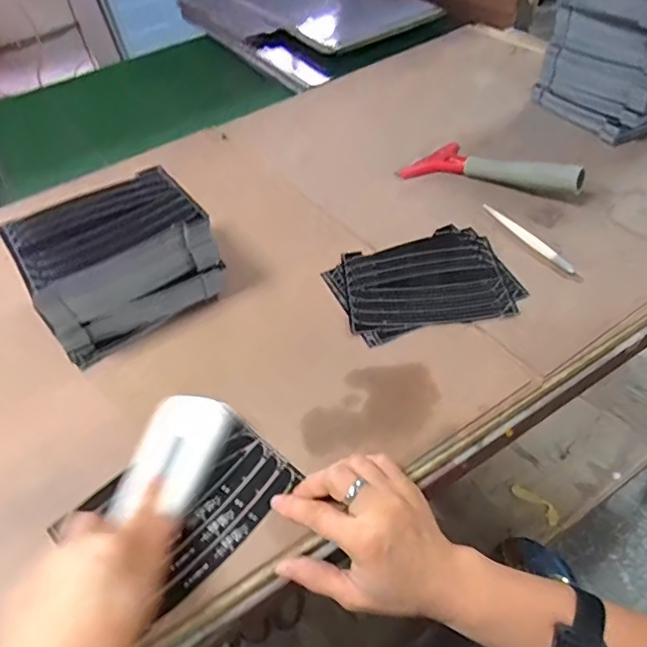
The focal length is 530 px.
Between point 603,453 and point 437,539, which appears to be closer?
point 437,539

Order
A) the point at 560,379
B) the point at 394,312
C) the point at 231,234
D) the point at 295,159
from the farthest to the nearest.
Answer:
the point at 295,159 > the point at 231,234 > the point at 394,312 > the point at 560,379

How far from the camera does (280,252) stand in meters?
0.599

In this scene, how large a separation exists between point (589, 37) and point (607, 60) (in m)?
0.037

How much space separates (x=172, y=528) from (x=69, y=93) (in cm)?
114.8

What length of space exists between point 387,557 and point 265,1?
121.7 cm

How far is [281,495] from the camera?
1.242 ft

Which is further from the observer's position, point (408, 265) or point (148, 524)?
point (408, 265)

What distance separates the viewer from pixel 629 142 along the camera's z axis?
658 millimetres

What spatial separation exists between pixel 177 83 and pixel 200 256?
814mm

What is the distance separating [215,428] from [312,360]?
0.379 feet

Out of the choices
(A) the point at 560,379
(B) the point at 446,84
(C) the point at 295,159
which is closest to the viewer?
(A) the point at 560,379

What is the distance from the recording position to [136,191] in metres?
0.536

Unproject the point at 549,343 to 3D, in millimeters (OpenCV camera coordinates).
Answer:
(204, 19, 467)

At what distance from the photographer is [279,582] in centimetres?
35.1

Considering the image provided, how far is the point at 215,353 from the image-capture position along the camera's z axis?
507 millimetres

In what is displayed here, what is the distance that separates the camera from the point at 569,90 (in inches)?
28.05

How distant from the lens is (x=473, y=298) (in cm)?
51.2

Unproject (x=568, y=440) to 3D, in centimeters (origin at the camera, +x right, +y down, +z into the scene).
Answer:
(44.2, 21.2, 91.3)

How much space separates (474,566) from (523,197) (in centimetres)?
42.6

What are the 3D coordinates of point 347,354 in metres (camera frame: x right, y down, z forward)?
(0.023, 0.030, 0.485)

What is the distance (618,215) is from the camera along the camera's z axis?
22.84 inches

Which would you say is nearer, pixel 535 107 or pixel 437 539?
pixel 437 539
